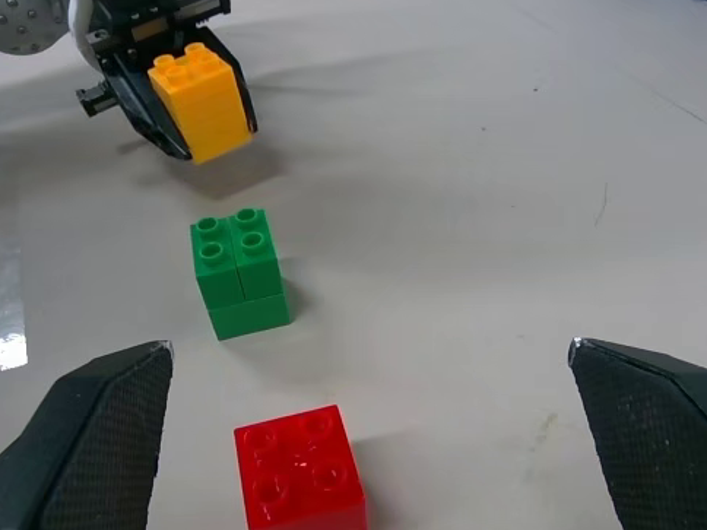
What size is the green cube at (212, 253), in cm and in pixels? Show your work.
Physical span ≈ 3.5 cm
Endpoints: (206, 218), (223, 305)
Apparent span = √((223 - 206)² + (305 - 218)²) = 89 px
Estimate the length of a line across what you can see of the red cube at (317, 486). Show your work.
Physical span ≈ 3.0 cm
Endpoints: (244, 505), (359, 476)
Apparent span = √((359 - 244)² + (505 - 476)²) = 119 px
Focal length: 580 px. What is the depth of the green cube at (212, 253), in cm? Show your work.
Distance = focal length × physical span / apparent span = 580 × 3.5 / 89 = 22.8 cm
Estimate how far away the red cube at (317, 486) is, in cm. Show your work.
Distance = focal length × physical span / apparent span = 580 × 3.0 / 119 = 14.6 cm
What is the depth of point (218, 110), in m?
0.256
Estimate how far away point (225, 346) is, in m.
0.223
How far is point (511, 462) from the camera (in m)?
0.176
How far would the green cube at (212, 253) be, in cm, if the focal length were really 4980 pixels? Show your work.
Distance = focal length × physical span / apparent span = 4980 × 3.5 / 89 = 195.8 cm
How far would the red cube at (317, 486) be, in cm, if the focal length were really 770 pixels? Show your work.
Distance = focal length × physical span / apparent span = 770 × 3.0 / 119 = 19.4 cm
